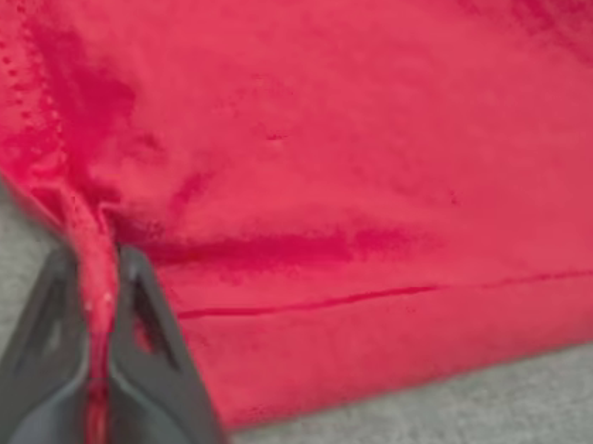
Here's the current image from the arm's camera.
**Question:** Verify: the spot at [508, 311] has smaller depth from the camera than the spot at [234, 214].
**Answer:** No.

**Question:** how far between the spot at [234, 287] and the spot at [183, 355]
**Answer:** About 2.9 centimeters.

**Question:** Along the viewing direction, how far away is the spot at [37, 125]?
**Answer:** About 10.1 centimeters.

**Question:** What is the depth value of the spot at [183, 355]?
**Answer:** About 8.3 centimeters.

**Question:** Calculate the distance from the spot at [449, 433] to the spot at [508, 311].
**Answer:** About 2.6 centimeters.

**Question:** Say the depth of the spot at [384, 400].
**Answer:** About 11.6 centimeters.

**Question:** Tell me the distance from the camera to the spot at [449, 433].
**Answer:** About 12.0 centimeters.

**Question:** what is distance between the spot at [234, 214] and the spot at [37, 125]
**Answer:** About 3.5 centimeters.

